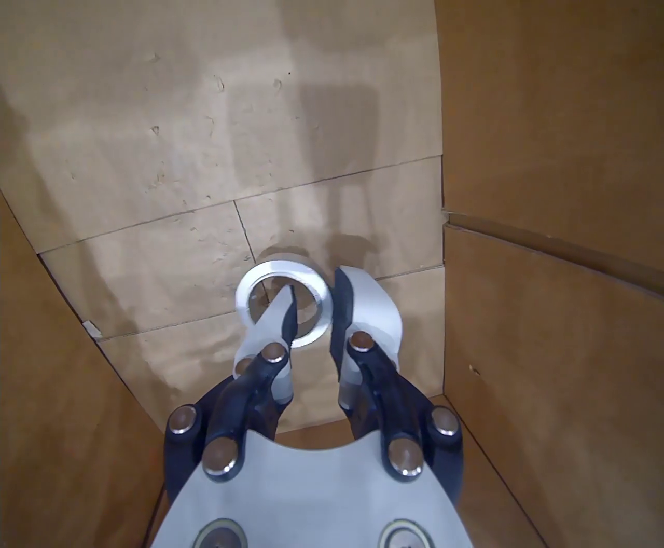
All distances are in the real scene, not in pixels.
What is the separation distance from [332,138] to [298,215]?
0.042m

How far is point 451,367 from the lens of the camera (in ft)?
0.584

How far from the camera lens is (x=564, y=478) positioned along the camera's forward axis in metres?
0.092

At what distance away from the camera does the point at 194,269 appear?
0.457ft

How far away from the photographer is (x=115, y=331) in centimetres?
14.6

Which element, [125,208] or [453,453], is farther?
[125,208]

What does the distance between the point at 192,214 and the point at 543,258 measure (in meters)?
0.153

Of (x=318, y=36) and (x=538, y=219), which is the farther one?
(x=318, y=36)

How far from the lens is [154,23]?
9.6 cm

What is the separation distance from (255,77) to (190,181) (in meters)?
0.057

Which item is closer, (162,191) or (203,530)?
(203,530)

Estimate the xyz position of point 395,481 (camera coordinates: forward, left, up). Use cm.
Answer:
(5.3, -1.4, -4.6)

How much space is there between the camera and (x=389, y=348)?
0.302ft

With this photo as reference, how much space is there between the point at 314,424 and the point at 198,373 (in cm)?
9.8

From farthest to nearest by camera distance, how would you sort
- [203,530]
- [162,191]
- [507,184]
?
[162,191] → [507,184] → [203,530]

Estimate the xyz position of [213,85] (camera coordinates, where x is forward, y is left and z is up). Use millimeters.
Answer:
(108, 52, 82)

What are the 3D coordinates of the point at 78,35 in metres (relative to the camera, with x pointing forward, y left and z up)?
(0.092, 0.109, 0.102)

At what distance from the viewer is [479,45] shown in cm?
8.7

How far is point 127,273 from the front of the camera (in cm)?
13.5

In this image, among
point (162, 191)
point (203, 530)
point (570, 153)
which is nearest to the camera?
point (203, 530)

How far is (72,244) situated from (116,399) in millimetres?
101

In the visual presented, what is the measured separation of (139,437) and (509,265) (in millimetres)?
243

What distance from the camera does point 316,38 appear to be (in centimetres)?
10.5
